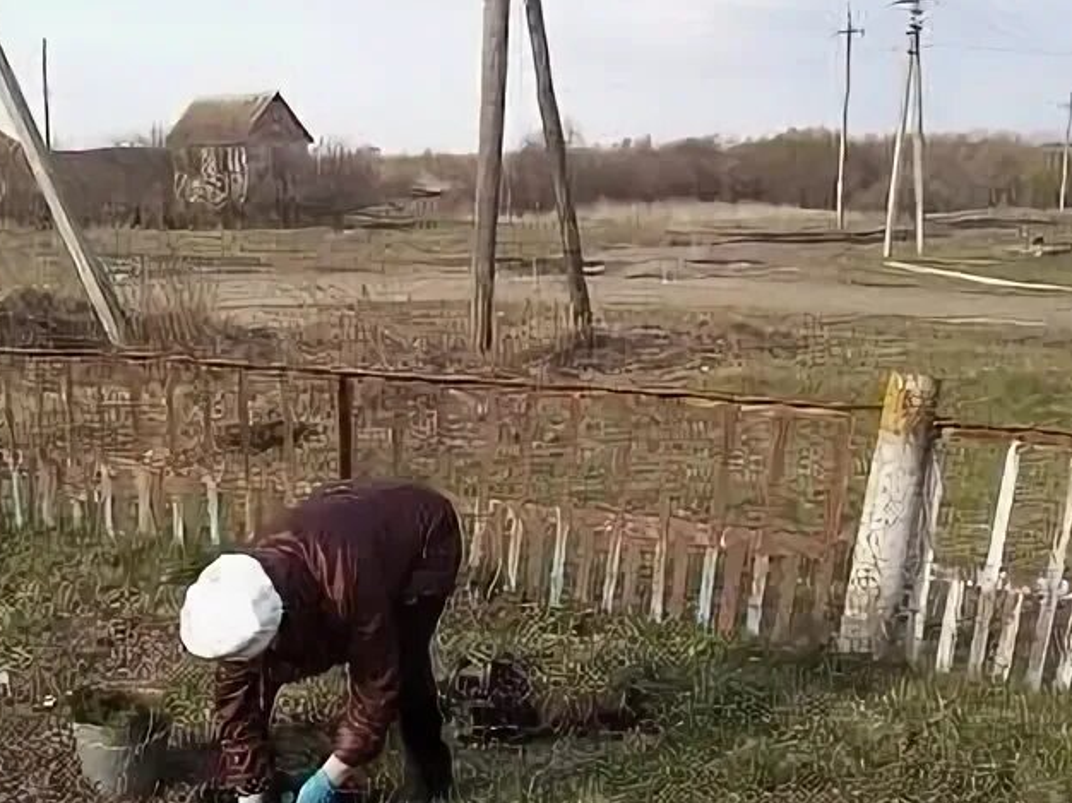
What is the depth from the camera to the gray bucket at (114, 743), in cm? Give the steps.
Opposite edges: (120, 689), (120, 798)
True size across the line of sight ≈ 30.8 cm
Apparent size = 798 - 689 = 109 px
Focal length ≈ 1440 px
Depth = focal length × true size / apparent size = 1440 × 30.8 / 109 = 406.9 cm
